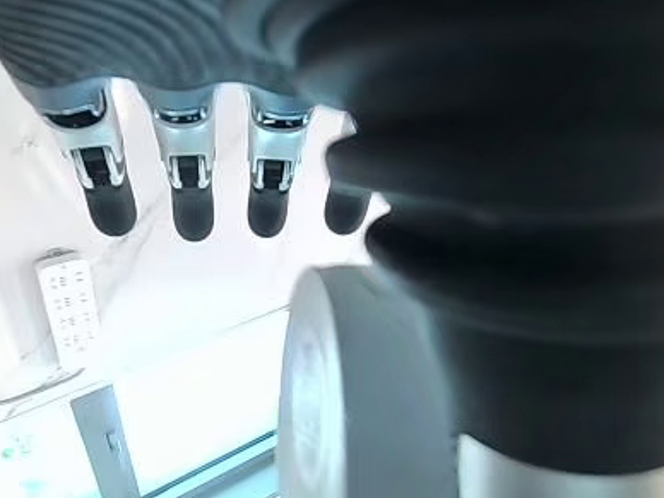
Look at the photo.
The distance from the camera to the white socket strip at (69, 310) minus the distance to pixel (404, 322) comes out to 60 centimetres.
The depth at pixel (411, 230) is 7 centimetres.
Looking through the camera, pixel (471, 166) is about 6 centimetres away.
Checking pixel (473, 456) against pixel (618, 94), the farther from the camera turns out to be pixel (473, 456).
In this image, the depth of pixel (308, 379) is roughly 17 centimetres.
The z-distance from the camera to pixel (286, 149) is 17 centimetres.
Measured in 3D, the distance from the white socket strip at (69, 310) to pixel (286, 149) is 71 centimetres.
